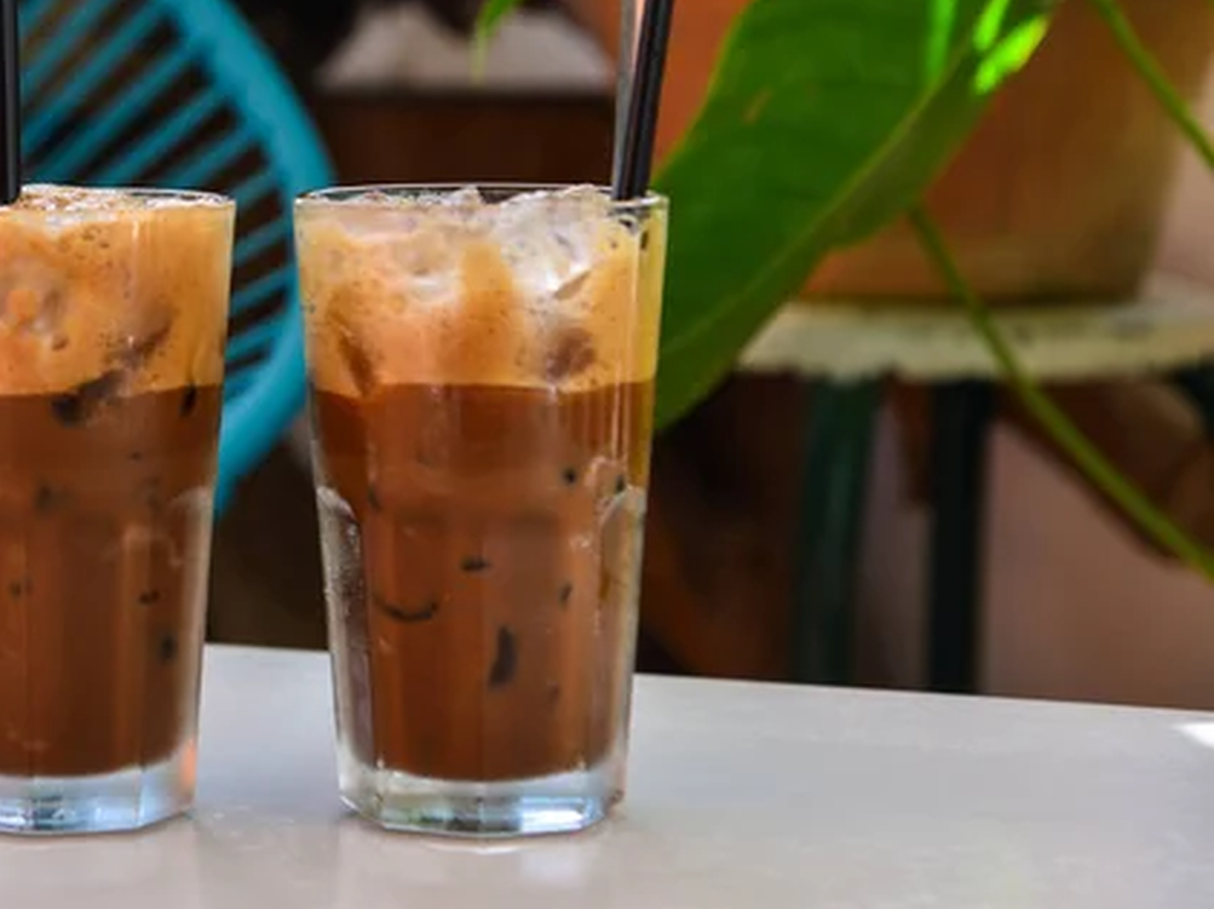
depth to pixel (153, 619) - 85 cm
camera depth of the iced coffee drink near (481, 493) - 83 cm
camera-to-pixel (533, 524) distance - 83 cm
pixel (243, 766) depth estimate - 89 cm
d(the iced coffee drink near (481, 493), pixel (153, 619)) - 8 cm
